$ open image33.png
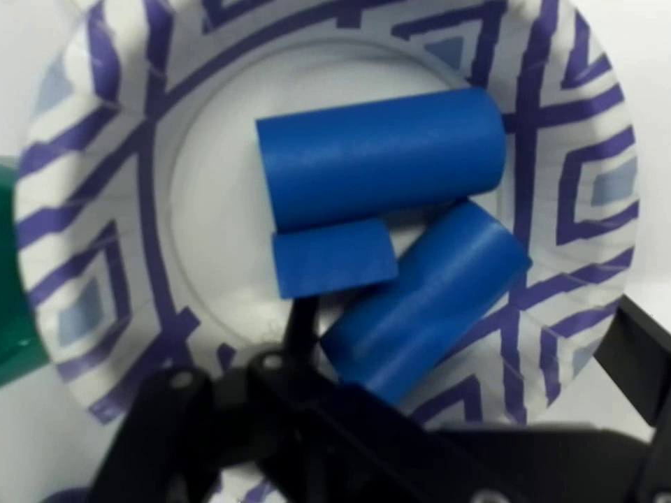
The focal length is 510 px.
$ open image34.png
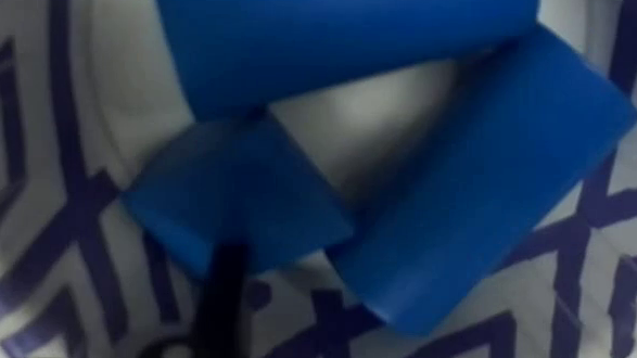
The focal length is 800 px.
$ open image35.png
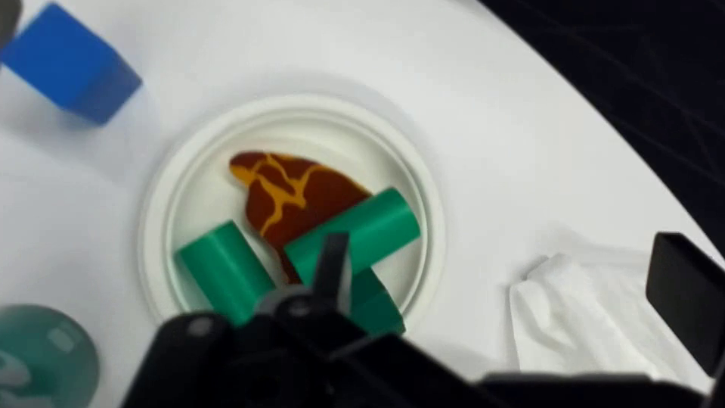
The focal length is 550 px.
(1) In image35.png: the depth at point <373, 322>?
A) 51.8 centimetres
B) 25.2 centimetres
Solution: B) 25.2 centimetres
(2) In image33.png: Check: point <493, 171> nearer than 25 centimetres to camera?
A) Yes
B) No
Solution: A) Yes
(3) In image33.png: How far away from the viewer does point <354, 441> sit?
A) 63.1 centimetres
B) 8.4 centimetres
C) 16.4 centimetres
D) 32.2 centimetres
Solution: B) 8.4 centimetres
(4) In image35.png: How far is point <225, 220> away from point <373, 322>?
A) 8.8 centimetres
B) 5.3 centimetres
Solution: A) 8.8 centimetres
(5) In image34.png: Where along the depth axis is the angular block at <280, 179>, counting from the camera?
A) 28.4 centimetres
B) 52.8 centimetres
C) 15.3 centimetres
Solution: C) 15.3 centimetres
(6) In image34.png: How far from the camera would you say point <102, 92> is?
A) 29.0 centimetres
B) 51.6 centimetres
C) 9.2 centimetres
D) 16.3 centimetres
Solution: D) 16.3 centimetres
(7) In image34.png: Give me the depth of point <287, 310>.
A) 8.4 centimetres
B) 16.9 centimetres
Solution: B) 16.9 centimetres
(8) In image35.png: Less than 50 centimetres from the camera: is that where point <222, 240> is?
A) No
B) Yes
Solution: B) Yes
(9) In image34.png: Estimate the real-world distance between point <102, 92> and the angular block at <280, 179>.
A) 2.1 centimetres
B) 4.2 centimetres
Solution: B) 4.2 centimetres
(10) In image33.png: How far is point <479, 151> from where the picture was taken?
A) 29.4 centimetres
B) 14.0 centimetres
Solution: B) 14.0 centimetres
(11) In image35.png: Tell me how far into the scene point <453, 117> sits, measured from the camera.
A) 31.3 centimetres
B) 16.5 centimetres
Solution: A) 31.3 centimetres
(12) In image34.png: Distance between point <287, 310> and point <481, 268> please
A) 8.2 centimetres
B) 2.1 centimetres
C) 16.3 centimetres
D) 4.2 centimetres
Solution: D) 4.2 centimetres
